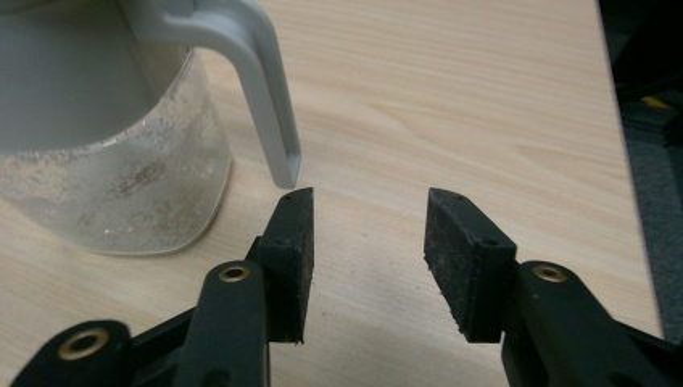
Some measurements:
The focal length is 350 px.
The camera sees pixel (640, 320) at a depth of 141 mm.
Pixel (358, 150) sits 192 mm from the camera.
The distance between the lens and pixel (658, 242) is 785 mm.
